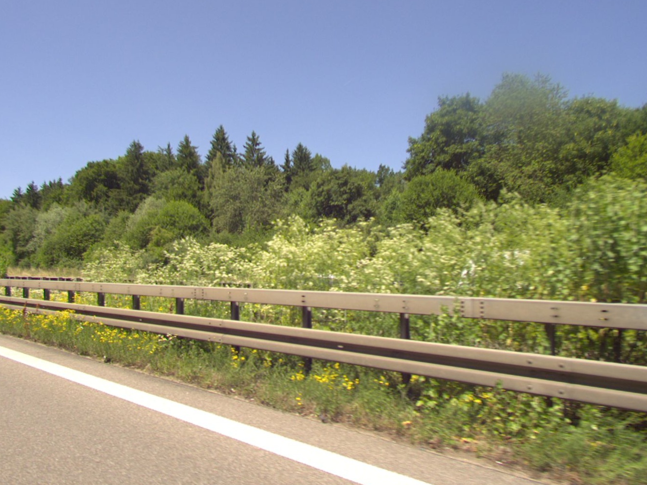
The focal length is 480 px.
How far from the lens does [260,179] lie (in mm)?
64344

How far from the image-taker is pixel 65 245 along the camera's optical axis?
7482cm

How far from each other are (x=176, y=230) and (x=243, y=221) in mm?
8536

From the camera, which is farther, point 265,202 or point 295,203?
point 295,203

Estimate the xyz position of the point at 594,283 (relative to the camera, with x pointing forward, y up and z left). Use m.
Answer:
(4.12, -0.33, -2.19)

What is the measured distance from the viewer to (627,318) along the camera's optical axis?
372 centimetres

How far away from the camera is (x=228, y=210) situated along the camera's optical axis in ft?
198

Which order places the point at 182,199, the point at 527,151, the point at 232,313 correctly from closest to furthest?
the point at 232,313 → the point at 527,151 → the point at 182,199

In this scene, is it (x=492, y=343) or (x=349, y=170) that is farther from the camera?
(x=349, y=170)

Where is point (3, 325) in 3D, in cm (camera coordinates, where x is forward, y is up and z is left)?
(1005, -177, 705)

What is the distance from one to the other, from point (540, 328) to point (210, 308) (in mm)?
5558

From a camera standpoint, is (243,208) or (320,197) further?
(243,208)

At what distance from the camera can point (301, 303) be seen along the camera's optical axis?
5.59m

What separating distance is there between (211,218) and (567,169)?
45024 mm

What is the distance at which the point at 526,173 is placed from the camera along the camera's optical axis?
37.9 meters

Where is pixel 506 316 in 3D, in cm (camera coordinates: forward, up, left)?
(420, -61, -153)

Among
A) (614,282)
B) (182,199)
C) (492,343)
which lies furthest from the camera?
(182,199)

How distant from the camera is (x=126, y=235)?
2490 inches

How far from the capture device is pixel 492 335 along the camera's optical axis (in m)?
5.34

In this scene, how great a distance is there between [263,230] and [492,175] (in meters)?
30.6

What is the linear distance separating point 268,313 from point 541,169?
37.0m

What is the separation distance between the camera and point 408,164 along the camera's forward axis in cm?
4796

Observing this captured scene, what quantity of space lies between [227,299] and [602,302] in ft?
14.0
